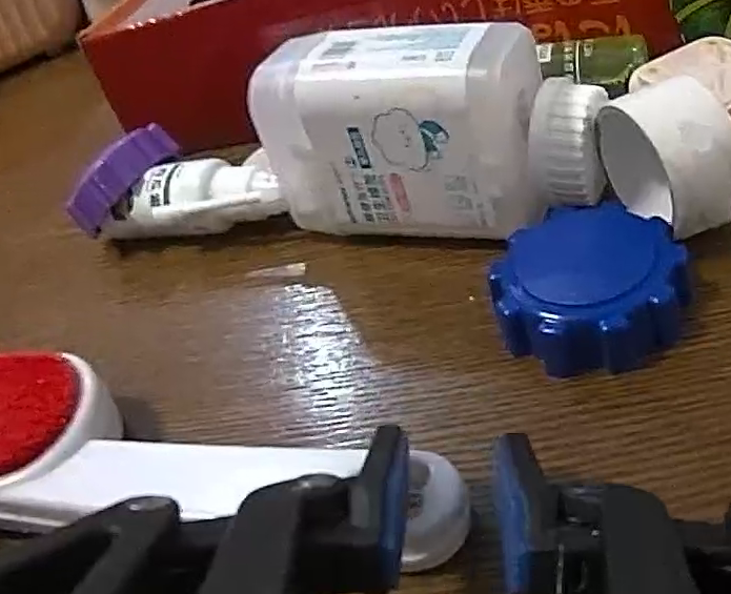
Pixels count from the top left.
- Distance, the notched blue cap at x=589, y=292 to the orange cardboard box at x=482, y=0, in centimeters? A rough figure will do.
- ~14 cm
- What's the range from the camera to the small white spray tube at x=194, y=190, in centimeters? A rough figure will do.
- 28 cm.
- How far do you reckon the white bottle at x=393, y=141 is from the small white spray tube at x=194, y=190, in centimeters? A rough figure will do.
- It's about 9 cm.
